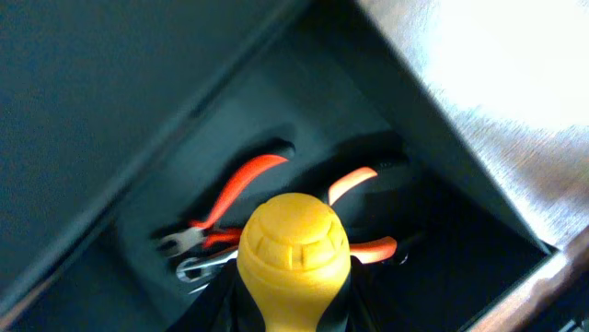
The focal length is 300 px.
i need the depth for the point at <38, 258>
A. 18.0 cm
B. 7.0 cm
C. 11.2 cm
C.

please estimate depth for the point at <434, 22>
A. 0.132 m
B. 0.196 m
B.

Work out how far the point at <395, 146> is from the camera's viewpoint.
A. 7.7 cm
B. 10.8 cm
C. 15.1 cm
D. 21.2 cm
D.

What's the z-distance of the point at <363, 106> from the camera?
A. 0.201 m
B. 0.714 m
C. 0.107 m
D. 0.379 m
A.

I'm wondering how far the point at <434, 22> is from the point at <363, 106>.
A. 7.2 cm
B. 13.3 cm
A.

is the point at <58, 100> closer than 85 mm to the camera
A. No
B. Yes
A.

